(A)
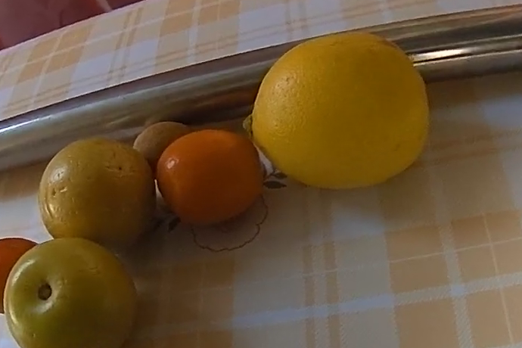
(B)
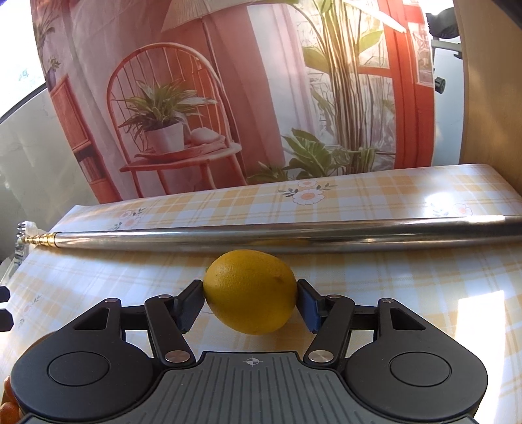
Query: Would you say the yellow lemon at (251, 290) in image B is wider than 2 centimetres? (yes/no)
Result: Yes.
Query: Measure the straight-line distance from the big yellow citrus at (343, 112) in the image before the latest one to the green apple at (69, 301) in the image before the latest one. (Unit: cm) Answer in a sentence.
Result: That's roughly 10.7 centimetres.
